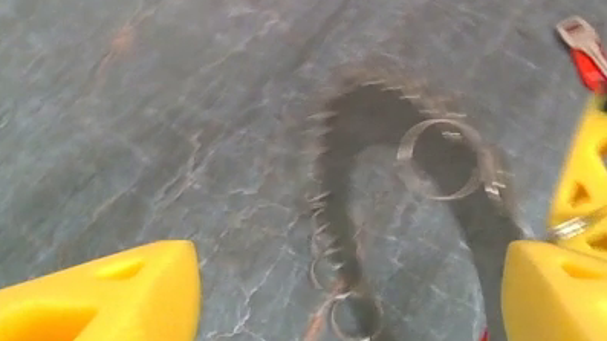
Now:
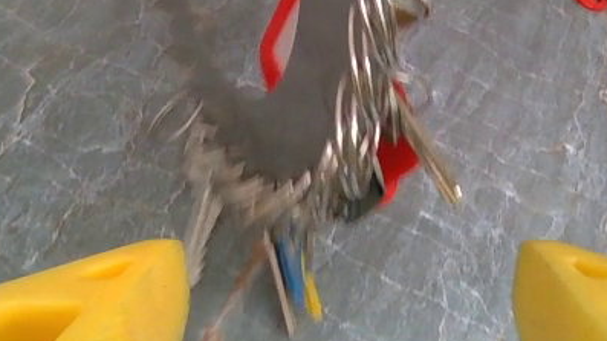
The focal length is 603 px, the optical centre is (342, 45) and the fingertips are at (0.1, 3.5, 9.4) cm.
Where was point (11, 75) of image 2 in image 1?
[184, 141]
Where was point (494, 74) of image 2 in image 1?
[518, 143]
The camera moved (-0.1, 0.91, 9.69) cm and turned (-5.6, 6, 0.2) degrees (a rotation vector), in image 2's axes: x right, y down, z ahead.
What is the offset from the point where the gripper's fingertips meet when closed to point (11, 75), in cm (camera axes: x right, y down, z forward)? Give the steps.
In image 1: (184, 141)
Lens distortion: small
Corrected for the turn = (184, 141) rotated by (5.6, -6, -0.2) degrees = (117, 84)
Parallax in x = 117 − 11 = 106 px
Pixels from centre = 117 − 342 = -225 px
Depth = (focal length × move right − pixels from centre × move ahead) / parallax = (603 × (-0.1) − (-225) × 9.69) / 106 = (-60.3 − (-2180.25)) / 106 = 2119.95 / 106 = 20.0 cm
Right of the camera = (x − centre x) × depth / focal length = (11 − 342) × 20.0 / 603 = -11.0 cm
Down from the camera = (y − centre y) × depth / focal length = (75 − 45) × 20.0 / 603 = 1.0 cm
Offset = (right, down, depth) − fingertips = (-11.0, 1.0, 20.0) − (0.1, 3.5, 9.4) = (-11.1, -2.5, 10.6) cm
Would closing now pinch that exact spot? no
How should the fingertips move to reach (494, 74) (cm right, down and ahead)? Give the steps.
In image 1: (518, 143)
Lens distortion: small
Corrected for the turn = (518, 143) rotated by (5.6, -6, -0.2) degrees = (450, 81)
Parallax in x = 450 − 494 = -44 px
Pixels from centre = 450 − 342 = 108 px
Depth = (focal length × move right − pixels from centre × move ahead) / parallax = (603 × (-0.1) − 108 × 9.69) / (-44) = (-60.3 − 1046.52) / (-44) = -1106.82 / (-44) = 25.2 cm
Right of the camera = (x − centre x) × depth / focal length = (494 − 342) × 25.2 / 603 = 6.4 cm
Down from the camera = (y − centre y) × depth / focal length = (74 − 45) × 25.2 / 603 = 1.2 cm
Offset = (right, down, depth) − fingertips = (6.4, 1.2, 25.2) − (0.1, 3.5, 9.4) = (6.3, -2.3, 15.8) cm
Would closing now pinch that exact spot? no
